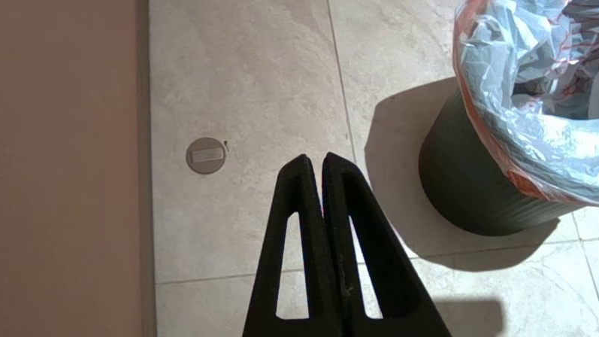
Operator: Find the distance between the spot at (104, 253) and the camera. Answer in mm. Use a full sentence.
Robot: The spot at (104, 253) is at a depth of 472 mm.
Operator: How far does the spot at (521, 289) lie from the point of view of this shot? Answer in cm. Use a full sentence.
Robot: The spot at (521, 289) appears at a camera distance of 67.8 cm.
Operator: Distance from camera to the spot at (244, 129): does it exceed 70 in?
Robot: no
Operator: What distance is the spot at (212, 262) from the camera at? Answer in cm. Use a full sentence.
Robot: The spot at (212, 262) lies at roughly 65.7 cm from the camera.
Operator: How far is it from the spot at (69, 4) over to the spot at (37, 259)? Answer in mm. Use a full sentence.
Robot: The spot at (69, 4) and the spot at (37, 259) sit about 270 mm from each other.
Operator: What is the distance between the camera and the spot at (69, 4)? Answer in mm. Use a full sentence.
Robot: Looking through the camera, the spot at (69, 4) is about 482 mm away.
